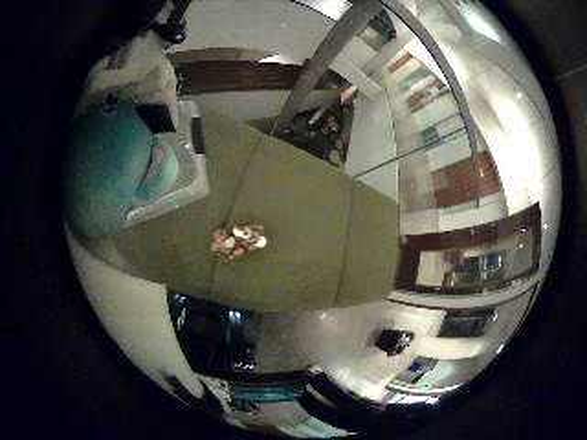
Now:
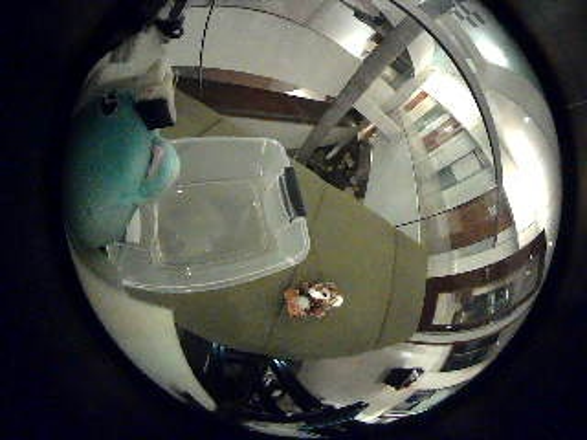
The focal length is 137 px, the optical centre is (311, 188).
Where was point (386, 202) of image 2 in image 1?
[364, 160]
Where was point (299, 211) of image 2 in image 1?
[198, 149]
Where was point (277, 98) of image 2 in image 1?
[249, 66]
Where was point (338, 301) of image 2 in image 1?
[261, 241]
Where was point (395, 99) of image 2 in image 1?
[377, 61]
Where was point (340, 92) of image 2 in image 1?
[312, 55]
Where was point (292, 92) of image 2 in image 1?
[266, 59]
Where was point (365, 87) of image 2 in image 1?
[339, 48]
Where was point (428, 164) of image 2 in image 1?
[410, 123]
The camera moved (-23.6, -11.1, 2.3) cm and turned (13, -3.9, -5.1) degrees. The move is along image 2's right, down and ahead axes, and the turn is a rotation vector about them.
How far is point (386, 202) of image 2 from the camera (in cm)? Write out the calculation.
In image 1: (364, 160)
Lens distortion: small
With the camera's turn undone = (364, 160) rotated by (-13, 3.9, 5.1) degrees = (375, 196)
Shift in x = 375 - 386 = -11 px
Pixels from centre = 375 - 311 = 64 px
Depth = (focal length * move right - pixels from centre * move ahead) / shift = (137 * (-23.6) - 64 * 2.3) / (-11) = (-3233.2 - 147.2) / (-11) = -3380.4 / (-11) = 307.3 cm
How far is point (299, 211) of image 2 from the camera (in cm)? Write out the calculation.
In image 1: (198, 149)
Lens distortion: too large to triangulate
Estimated depth: about 29.9 cm
